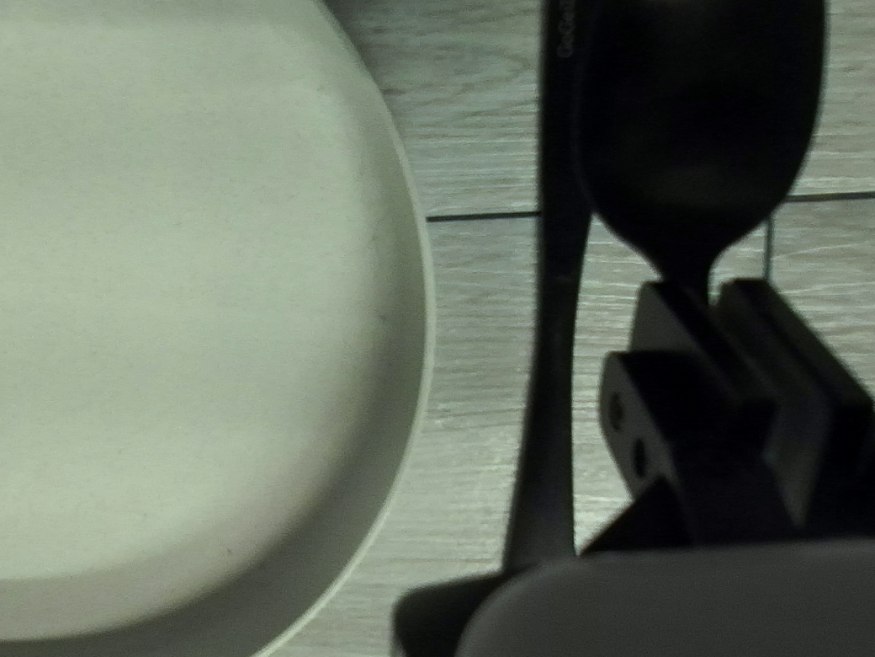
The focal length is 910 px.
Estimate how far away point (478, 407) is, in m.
0.269
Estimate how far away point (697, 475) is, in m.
0.111
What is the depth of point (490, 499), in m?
0.275
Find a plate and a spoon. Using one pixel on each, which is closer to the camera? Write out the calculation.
Plate: pixel (43, 505), depth: about 28.2 cm
Spoon: pixel (704, 54), depth: about 14.8 cm
Comparison: 14.8 < 28.2
Answer: spoon
